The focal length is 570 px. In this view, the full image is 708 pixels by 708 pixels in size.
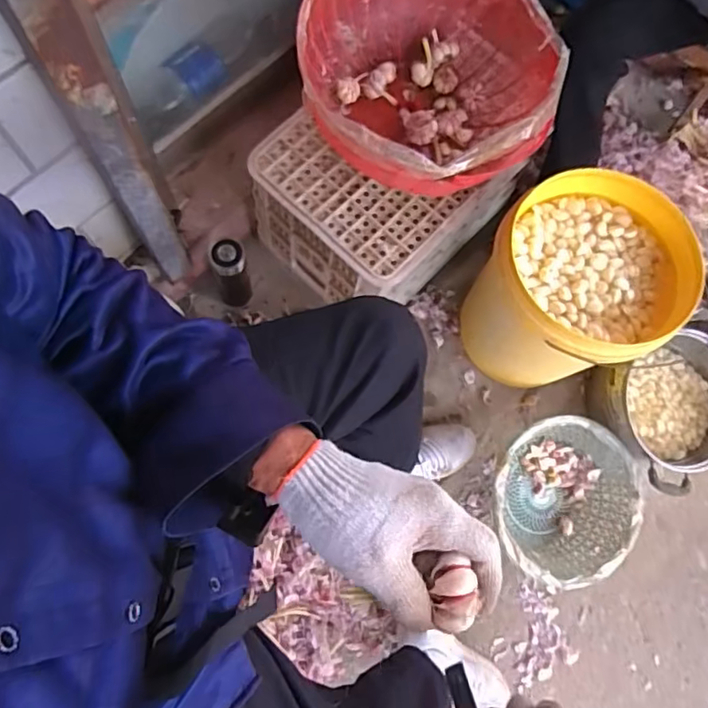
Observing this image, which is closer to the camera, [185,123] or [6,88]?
[6,88]

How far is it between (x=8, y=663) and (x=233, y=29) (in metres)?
1.50

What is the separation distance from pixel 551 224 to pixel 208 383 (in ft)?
2.91

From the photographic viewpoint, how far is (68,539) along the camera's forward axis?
0.967 feet

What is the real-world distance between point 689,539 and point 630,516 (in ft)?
1.01

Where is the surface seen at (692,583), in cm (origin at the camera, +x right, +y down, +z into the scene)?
(85.3, 58.0, 144.6)

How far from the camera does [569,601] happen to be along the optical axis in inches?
52.80

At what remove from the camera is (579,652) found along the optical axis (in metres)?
1.33

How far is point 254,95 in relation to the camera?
4.468 feet

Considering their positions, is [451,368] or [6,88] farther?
[451,368]

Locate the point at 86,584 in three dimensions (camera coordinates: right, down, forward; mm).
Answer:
(-141, 122, 294)

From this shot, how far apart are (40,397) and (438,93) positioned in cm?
111.5

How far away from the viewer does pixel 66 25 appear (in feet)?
2.00

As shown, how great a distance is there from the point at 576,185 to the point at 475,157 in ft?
0.84

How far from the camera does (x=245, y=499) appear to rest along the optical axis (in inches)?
15.67

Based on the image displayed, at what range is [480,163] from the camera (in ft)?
3.07

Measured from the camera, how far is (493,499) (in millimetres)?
1178

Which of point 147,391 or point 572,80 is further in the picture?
point 572,80

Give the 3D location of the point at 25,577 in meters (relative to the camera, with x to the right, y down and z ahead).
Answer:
(-0.155, 0.105, 0.262)

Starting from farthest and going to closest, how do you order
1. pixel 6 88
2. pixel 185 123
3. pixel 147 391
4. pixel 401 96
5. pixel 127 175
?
pixel 185 123, pixel 401 96, pixel 127 175, pixel 6 88, pixel 147 391

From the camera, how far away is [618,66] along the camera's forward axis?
4.147 feet

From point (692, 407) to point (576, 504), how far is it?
0.36 m

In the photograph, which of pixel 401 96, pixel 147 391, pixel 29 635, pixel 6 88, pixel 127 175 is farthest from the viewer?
pixel 401 96
